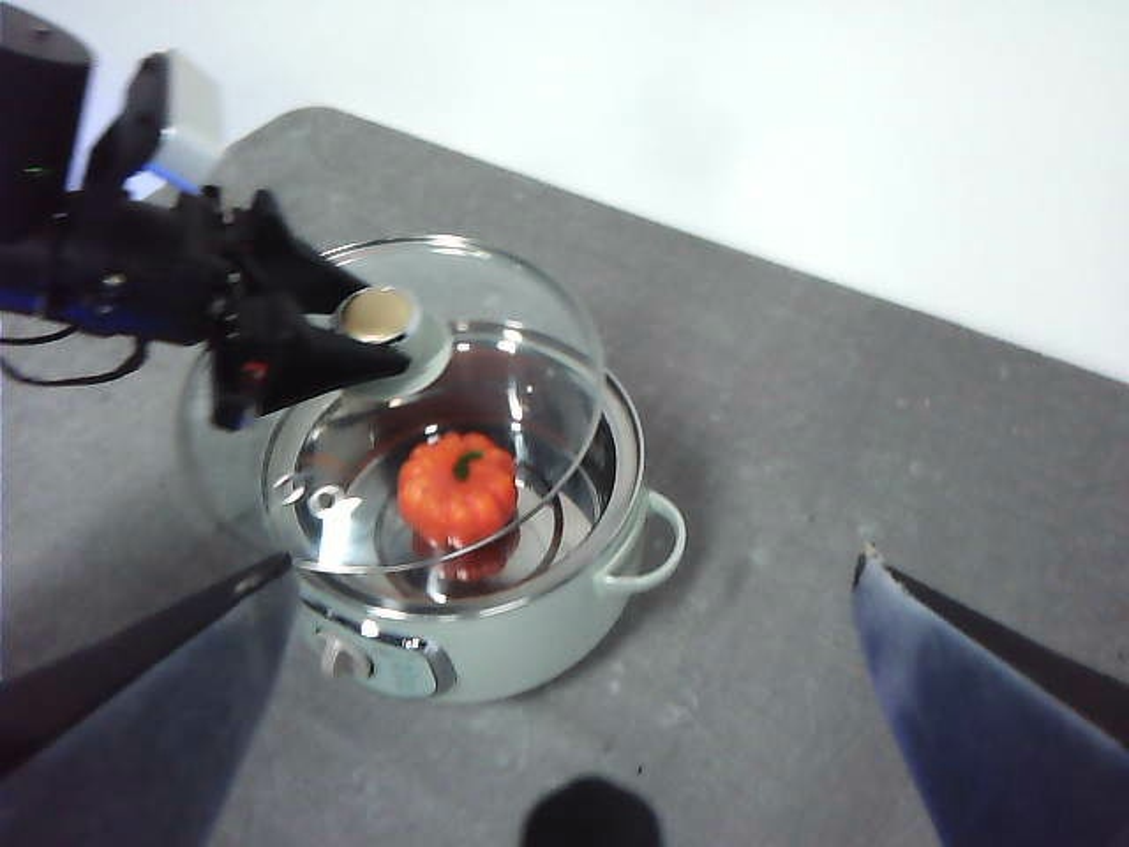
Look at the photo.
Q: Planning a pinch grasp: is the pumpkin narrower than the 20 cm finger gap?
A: Yes
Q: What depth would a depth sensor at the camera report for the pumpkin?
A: 51.7 cm
